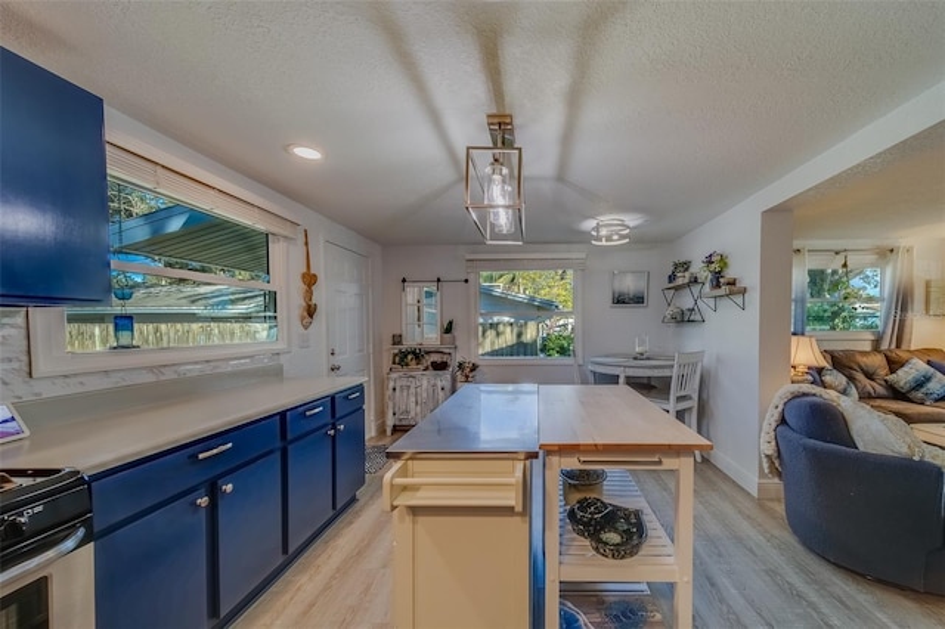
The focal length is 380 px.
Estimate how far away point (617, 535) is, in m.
1.446
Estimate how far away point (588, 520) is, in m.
1.575
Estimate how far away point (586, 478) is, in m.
1.808
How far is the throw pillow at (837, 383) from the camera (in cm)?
345.7
